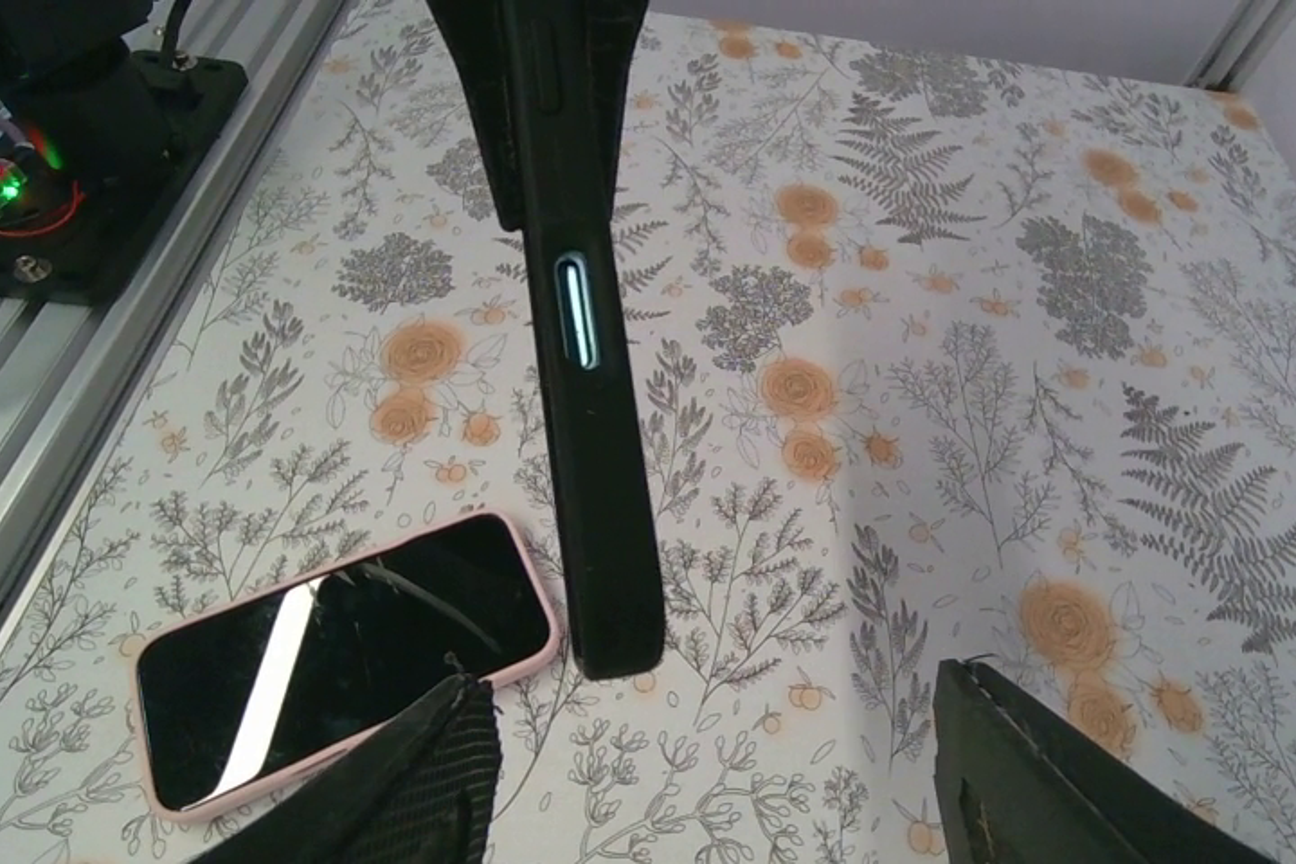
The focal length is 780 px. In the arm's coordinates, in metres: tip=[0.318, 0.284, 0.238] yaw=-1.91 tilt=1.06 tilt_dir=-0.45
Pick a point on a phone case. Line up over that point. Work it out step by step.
Phone case: pixel (512, 674)
Where the gripper would land: below the picture
Gap right in the picture ≈ -0.048 m
Gap up in the picture ≈ 0.069 m
Picture right, in the arm's axes = (cos(yaw), sin(yaw)) = (cos(-1.91), sin(-1.91)) = (-0.333, -0.943)
Picture up, in the arm's axes = (-sin(yaw), cos(yaw)) = (0.943, -0.333)
Move = gap right × picture right + gap up × picture up = -0.048 × (-0.333, -0.943) + 0.069 × (0.943, -0.333) = (0.081, 0.022) m
Target = tip + move = (0.318, 0.284) + (0.081, 0.022) = (0.399, 0.306) m
Distance to move = √(0.081² + 0.022²) = 0.084 m
Lined up before moving (within 0.02 m)? 0.084 ≥ 0.02, so no
